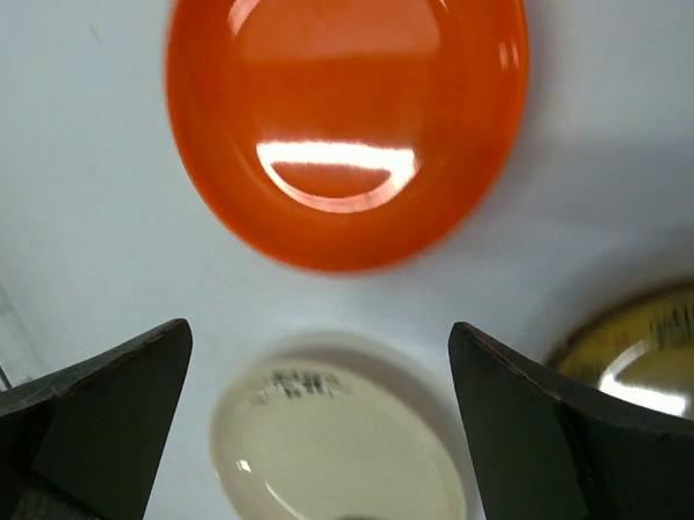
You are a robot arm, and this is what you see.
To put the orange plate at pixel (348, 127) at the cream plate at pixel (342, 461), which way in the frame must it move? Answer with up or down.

down

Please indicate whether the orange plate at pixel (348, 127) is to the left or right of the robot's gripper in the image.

right

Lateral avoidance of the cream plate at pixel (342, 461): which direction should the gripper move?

left

